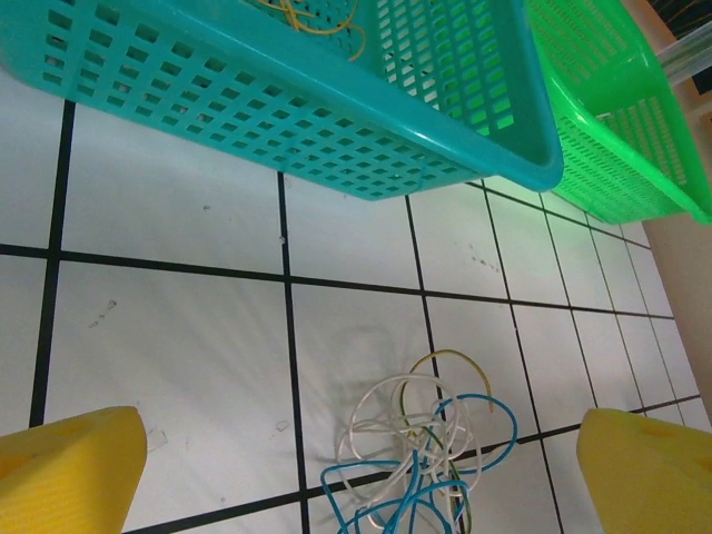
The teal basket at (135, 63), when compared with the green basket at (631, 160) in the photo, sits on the left.
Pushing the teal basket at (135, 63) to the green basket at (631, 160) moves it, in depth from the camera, farther
